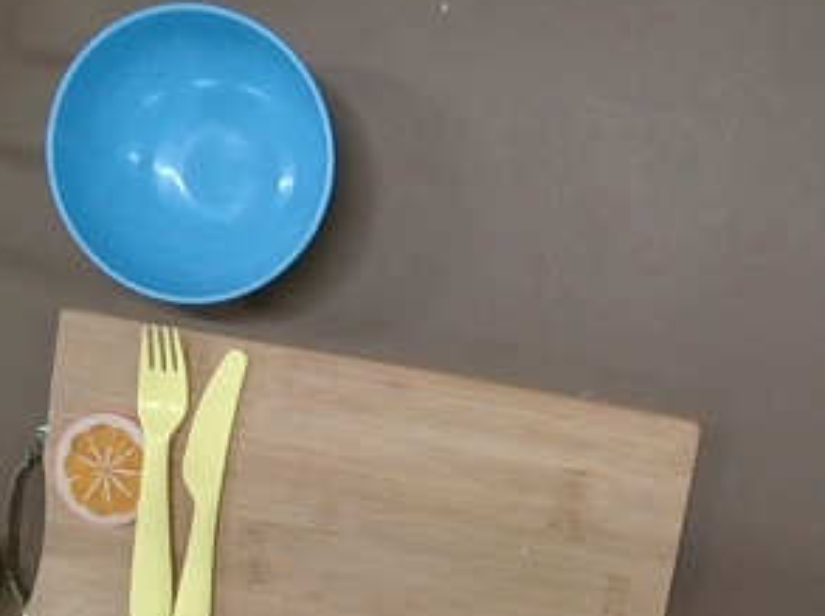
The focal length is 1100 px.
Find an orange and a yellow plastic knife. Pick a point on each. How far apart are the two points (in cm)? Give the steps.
Orange: at (102, 443), depth: about 55.7 cm
Yellow plastic knife: at (209, 440), depth: about 55.5 cm
Difference across the image: about 5.6 cm
Depth difference = 55.7 - 55.5 = 0.2 cm
Total distance = sqrt(difference across the image^2 + depth difference^2) = sqrt(5.6^2 + 0.2^2) = 5.6 cm
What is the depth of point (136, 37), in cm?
50.2
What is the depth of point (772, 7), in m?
0.53
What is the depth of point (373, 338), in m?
0.56
